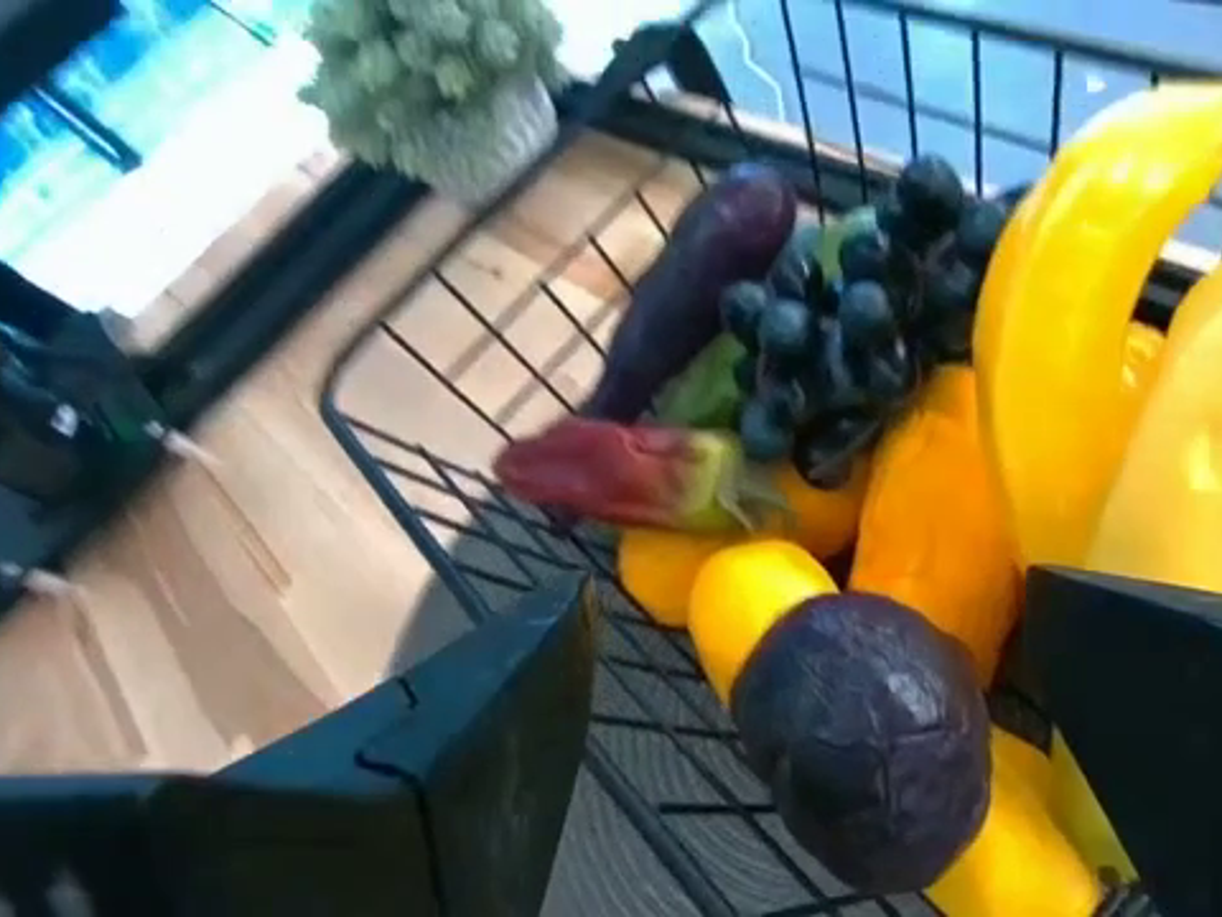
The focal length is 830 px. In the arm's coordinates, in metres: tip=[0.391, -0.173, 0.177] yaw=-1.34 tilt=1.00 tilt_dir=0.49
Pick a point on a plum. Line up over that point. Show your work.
Plum: pixel (866, 727)
Spot straight below the gripper: (920, 736)
Offset right in the image: about -0.010 m
Offset up in the image: about 0.002 m
Image right, in the arm's axes = (cos(yaw), sin(yaw)) = (cos(-1.34), sin(-1.34)) = (0.229, -0.973)
Image up, in the arm's axes = (-sin(yaw), cos(yaw)) = (0.973, 0.229)
Move = offset right * image right + offset up * image up = -0.010 * (0.229, -0.973) + 0.002 * (0.973, 0.229) = (0.000, 0.010) m
Goal = tip + move = (0.391, -0.173) + (0.000, 0.010) = (0.391, -0.163) m
Length of the move = sqrt(0.000^2 + 0.010^2) = 0.010 m
Lined up before moving (within 0.02 m)? 0.010 < 0.02, so yes
